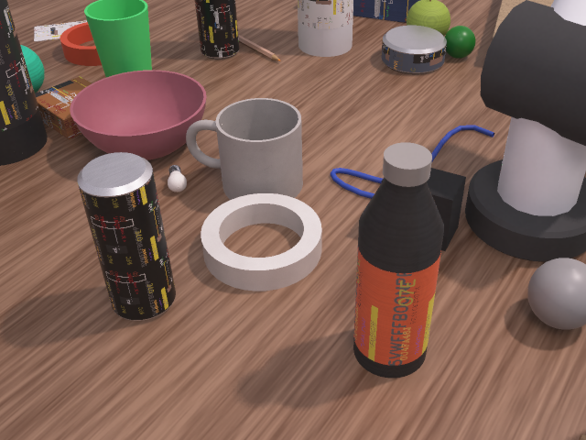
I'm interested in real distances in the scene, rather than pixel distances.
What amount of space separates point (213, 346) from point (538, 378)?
25.1 cm

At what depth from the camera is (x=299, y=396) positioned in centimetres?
50.2

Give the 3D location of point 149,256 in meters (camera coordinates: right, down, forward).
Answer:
(-0.109, 0.028, 0.526)

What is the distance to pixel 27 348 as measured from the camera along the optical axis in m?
0.547

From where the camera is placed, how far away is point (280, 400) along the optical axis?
0.500 metres

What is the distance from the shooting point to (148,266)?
53.0 cm

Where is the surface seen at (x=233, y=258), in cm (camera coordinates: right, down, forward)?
(-5.1, 3.3, 58.5)

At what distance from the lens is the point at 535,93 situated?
1.733 feet

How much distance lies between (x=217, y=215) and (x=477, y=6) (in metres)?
0.654

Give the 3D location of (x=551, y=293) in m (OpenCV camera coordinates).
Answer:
(0.198, 0.056, 0.514)

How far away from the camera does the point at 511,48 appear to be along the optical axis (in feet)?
1.754

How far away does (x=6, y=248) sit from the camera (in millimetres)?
641

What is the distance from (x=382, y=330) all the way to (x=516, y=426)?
0.117 meters

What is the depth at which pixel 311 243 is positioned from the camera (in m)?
0.598

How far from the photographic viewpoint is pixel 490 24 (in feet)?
3.323

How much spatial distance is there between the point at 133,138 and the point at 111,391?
272 mm

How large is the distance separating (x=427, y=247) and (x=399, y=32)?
1.805 feet
